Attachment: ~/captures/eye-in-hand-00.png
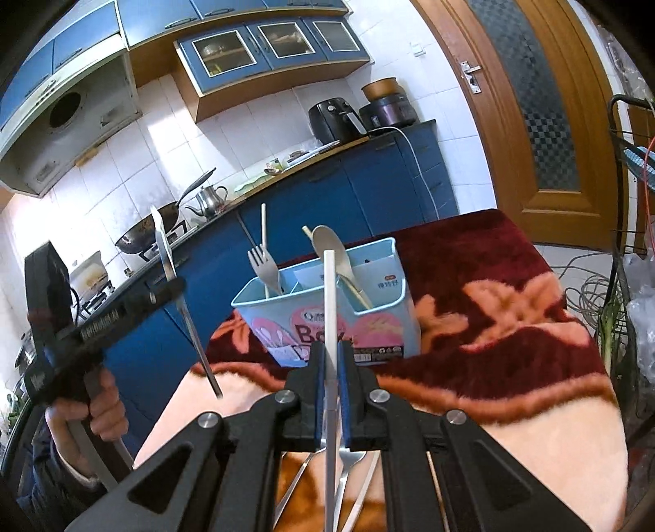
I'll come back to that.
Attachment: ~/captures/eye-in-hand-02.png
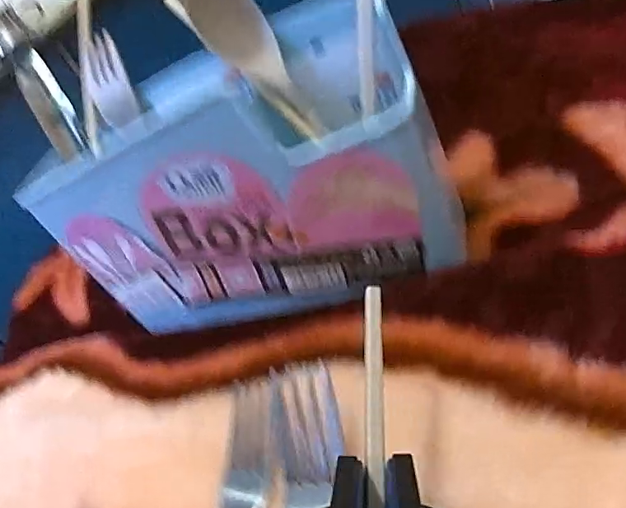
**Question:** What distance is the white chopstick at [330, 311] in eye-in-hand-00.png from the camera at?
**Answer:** 12.8 cm

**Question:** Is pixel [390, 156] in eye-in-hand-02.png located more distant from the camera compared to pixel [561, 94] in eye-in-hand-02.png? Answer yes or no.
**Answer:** No

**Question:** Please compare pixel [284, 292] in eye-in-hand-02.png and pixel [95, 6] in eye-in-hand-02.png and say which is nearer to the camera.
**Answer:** Pixel [284, 292] in eye-in-hand-02.png

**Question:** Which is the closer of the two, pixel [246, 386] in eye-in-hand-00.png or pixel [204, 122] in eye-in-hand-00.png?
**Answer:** Pixel [246, 386] in eye-in-hand-00.png

